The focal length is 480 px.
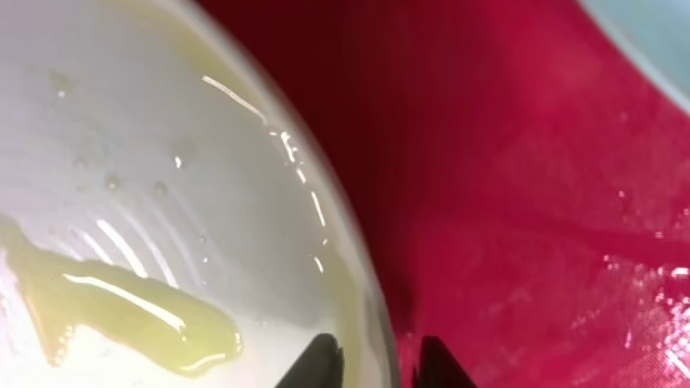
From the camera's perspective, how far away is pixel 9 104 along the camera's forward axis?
10.0 centimetres

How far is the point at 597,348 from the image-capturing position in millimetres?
95

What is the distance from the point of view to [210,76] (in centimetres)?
8.9

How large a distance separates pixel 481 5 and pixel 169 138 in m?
0.06

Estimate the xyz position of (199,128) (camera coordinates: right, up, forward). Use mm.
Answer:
(-27, 13, 93)

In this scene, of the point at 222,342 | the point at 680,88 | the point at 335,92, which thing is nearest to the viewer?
the point at 680,88

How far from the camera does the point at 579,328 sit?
0.09 m

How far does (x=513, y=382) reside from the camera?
0.341ft

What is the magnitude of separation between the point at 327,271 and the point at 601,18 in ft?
0.22

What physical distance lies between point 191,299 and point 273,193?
3.3cm

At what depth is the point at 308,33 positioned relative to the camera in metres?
0.09

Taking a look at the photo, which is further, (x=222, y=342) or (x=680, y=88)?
(x=222, y=342)

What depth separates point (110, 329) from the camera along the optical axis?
0.12 meters

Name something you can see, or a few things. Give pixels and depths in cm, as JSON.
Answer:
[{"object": "red tray floor", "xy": [527, 215], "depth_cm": 8.8}]

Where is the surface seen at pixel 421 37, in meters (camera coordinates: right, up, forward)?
(0.013, 0.027, 0.082)

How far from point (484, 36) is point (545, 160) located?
2.5cm

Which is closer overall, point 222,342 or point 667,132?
point 667,132

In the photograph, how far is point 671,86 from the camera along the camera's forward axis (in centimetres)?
7.0
